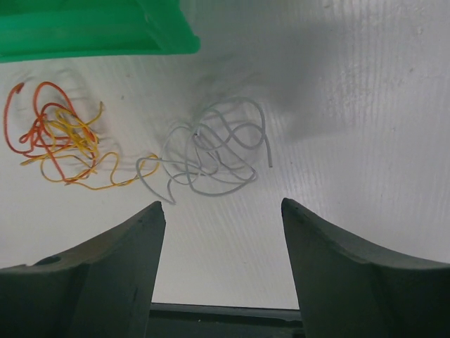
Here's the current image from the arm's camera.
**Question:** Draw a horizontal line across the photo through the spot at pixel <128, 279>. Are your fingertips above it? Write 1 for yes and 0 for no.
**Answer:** 1

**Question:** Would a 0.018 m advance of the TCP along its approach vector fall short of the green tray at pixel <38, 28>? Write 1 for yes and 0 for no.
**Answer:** 1

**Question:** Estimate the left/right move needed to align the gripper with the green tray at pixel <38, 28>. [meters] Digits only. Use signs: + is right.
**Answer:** -0.079

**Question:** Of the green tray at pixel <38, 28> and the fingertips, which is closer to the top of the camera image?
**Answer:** the green tray at pixel <38, 28>

